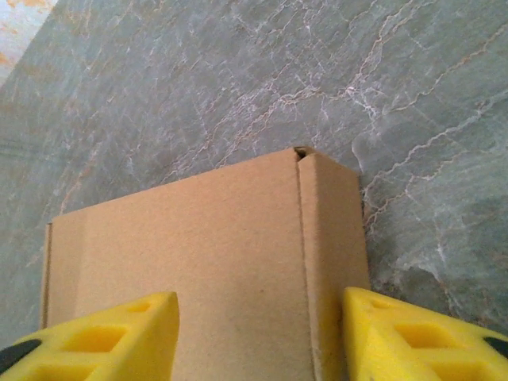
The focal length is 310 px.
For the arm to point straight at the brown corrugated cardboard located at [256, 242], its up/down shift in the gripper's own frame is 0.013m up.
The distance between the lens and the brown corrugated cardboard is 0.101m.
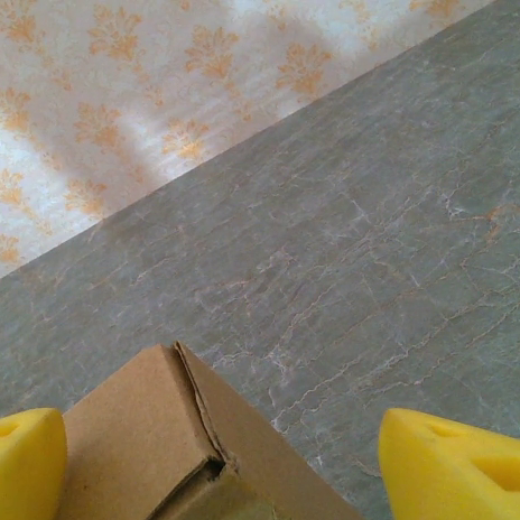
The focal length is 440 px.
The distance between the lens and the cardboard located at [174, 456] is 0.076m.
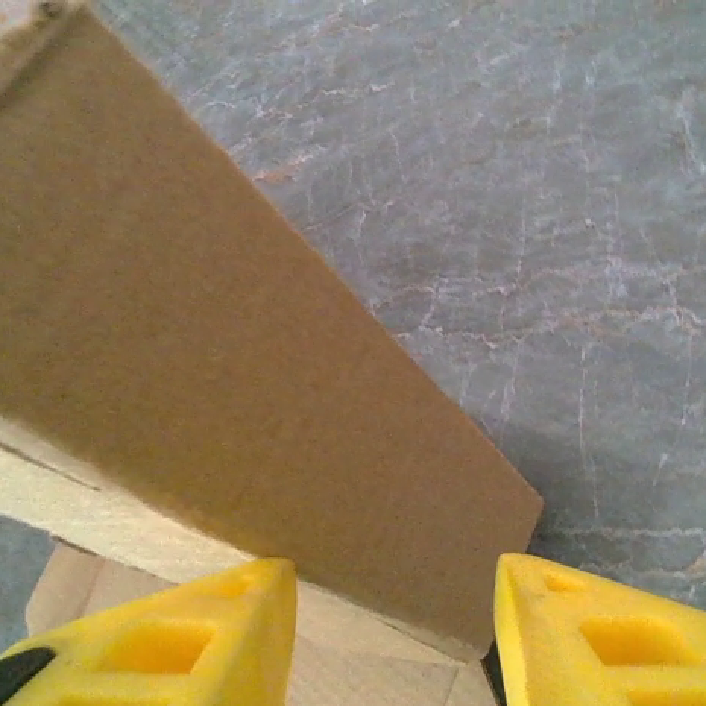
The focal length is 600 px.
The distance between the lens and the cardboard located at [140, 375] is 0.073m.
